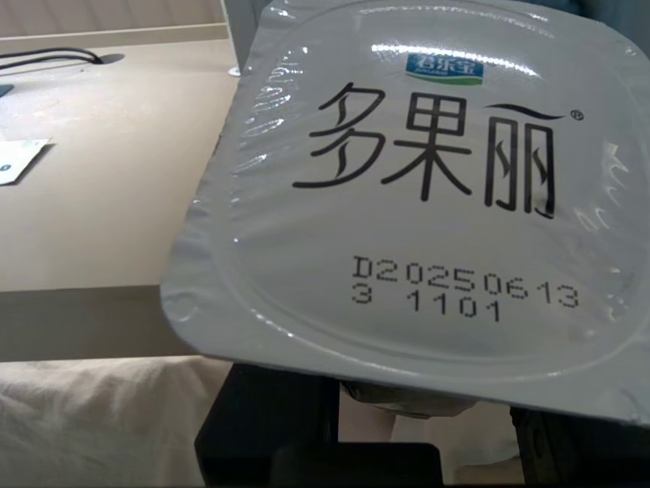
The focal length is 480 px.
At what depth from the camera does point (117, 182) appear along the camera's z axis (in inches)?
21.69

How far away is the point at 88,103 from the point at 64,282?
42.2 centimetres

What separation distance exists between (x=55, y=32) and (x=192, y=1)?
11.10 inches

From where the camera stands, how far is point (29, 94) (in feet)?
2.64

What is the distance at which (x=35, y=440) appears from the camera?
0.77m

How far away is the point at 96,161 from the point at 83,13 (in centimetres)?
54.0

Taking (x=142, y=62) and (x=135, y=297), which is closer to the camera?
(x=135, y=297)

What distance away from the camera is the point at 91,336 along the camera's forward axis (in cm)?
45.8

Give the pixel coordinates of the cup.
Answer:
(432, 191)

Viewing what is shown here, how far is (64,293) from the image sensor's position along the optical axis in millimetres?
423

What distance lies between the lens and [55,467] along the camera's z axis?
783 millimetres

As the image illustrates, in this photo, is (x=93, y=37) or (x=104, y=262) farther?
(x=93, y=37)

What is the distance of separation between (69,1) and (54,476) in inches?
32.56

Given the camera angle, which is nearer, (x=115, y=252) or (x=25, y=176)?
(x=115, y=252)

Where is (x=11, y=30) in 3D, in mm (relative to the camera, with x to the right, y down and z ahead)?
(-600, -412, 999)

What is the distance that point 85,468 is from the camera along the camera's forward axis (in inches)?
30.49

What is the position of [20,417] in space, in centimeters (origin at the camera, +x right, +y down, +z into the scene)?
(-44.2, 25.3, 76.2)

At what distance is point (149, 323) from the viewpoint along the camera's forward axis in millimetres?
445
